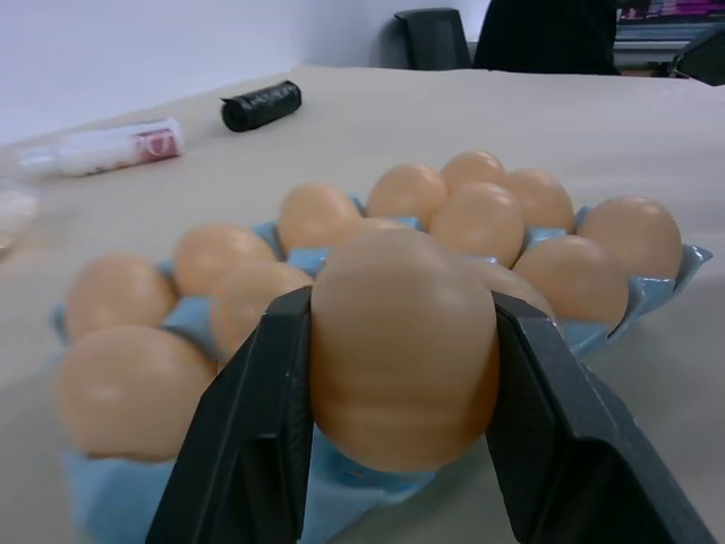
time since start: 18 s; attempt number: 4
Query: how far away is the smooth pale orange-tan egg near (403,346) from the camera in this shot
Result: 2.9 inches or so.
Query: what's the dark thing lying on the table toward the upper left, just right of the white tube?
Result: a small black cylinder or roll
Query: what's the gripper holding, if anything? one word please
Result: egg
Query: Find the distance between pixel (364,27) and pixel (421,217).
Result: It comes to 34.3 inches.
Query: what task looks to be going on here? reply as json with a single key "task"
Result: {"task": "picking up or placing an egg at a carton"}
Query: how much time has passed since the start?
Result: 18 seconds
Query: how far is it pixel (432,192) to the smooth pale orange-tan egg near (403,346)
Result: Somewhere around 5.6 inches.
